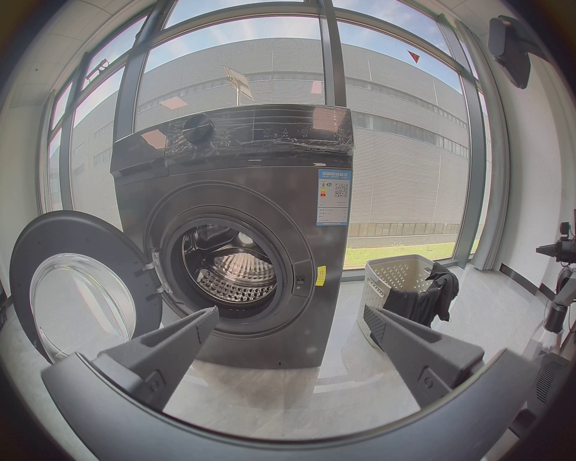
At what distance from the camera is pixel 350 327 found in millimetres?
682

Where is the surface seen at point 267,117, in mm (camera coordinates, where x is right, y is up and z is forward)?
(-33, 180, 214)

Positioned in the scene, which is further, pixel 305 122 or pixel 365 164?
pixel 365 164

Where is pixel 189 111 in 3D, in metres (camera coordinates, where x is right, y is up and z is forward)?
(-0.656, 0.790, 0.766)

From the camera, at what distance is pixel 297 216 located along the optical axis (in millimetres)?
273

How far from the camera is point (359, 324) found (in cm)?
63.3

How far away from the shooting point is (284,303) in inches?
13.22

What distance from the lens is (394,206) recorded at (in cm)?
92.0

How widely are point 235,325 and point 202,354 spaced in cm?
25.7

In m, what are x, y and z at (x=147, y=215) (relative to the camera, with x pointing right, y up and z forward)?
(-0.302, 0.033, 0.264)

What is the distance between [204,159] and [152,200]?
14.8cm

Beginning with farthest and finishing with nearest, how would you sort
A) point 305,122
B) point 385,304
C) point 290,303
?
point 385,304
point 290,303
point 305,122

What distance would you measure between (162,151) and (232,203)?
17.1cm

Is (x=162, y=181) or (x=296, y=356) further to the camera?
(x=296, y=356)

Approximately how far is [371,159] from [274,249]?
901 mm

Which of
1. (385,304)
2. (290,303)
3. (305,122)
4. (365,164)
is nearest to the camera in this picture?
(305,122)

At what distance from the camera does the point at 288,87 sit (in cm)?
73.7

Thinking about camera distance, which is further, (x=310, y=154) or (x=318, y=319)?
(x=318, y=319)

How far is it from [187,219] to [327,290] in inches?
12.91

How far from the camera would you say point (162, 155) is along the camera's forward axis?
0.723ft

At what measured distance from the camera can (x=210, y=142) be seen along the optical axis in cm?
22.0

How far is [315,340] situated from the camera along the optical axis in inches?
14.64

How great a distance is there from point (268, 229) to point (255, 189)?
0.248 feet
